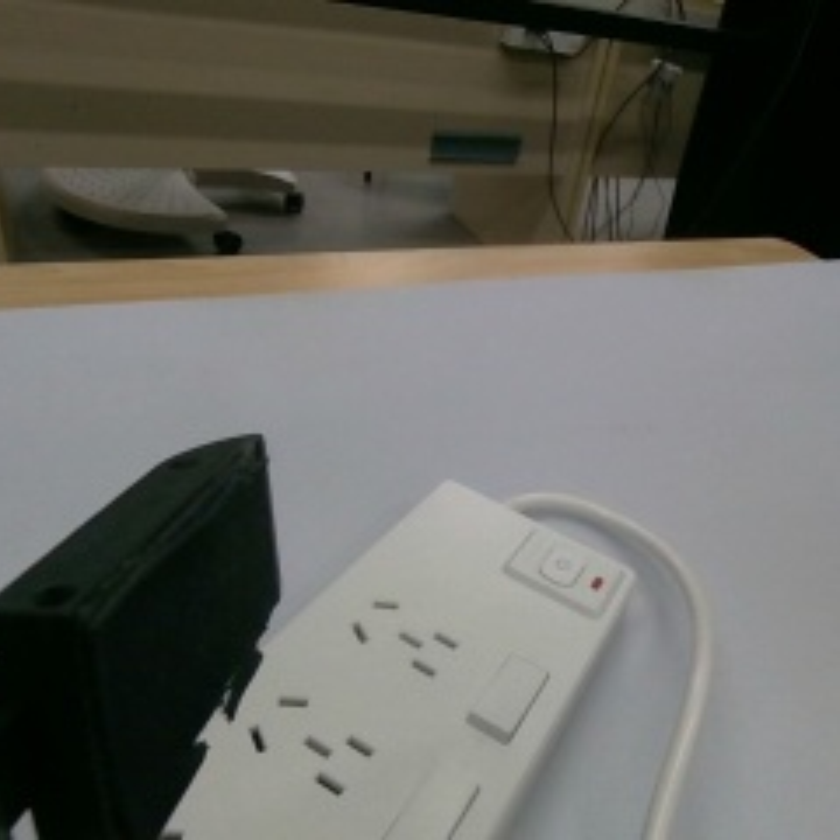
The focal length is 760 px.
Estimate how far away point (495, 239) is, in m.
2.092
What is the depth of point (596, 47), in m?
1.641
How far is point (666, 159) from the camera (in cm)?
190.7
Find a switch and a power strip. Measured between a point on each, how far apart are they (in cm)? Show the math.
Switch: at (502, 708), depth ≈ 22.3 cm
Power strip: at (383, 743), depth ≈ 20.7 cm
Difference in the image plane ≈ 3.2 cm
Depth difference = 22.3 - 20.7 = 1.6 cm
Straight-line distance = sqrt(difference in the image plane^2 + depth difference^2) = sqrt(3.2^2 + 1.6^2) = 3.6 cm
